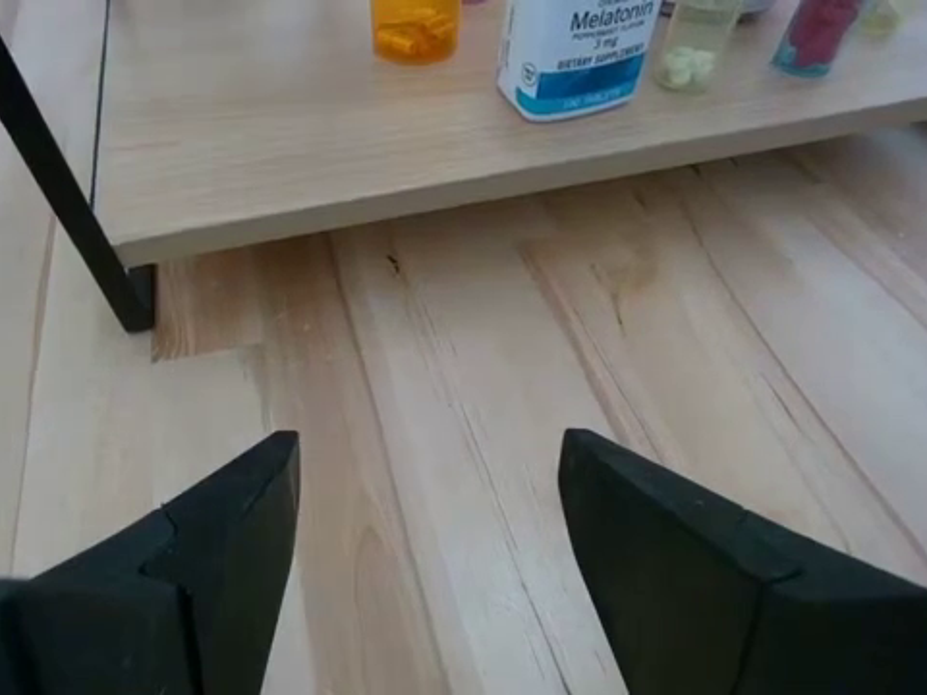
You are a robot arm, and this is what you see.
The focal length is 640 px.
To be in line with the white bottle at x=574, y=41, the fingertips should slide 2.2 in right.
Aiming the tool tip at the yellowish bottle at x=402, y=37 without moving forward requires 0.1 in left and 3.4 in up.
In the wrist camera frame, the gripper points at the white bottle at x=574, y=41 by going up.
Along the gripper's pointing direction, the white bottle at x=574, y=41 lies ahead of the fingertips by 5.7 in.
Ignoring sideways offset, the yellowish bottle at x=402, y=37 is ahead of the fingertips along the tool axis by 8.1 in.
